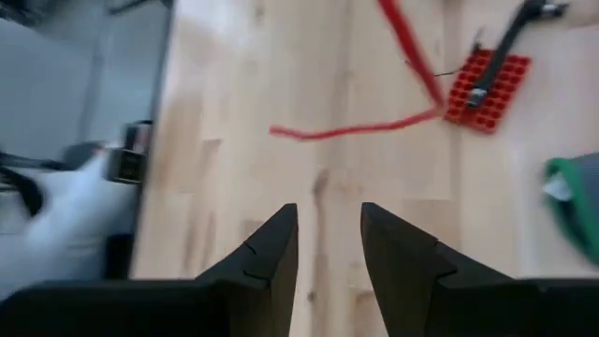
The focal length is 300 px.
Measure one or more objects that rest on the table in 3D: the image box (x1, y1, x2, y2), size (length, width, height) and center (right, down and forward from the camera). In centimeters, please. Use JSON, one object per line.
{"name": "red perforated block", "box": [445, 50, 532, 134], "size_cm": [6.9, 4.6, 1.6], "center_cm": [15.6, -6.5, 25.6]}

